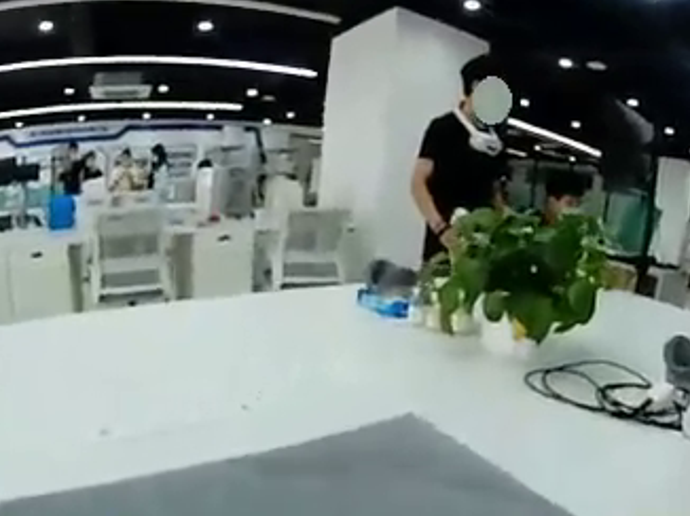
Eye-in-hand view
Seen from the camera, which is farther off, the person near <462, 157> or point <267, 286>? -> Point <267, 286>
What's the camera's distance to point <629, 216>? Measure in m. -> Approx. 1.74 m
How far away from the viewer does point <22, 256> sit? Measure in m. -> Approx. 2.17 m
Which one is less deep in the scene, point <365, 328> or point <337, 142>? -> Point <365, 328>
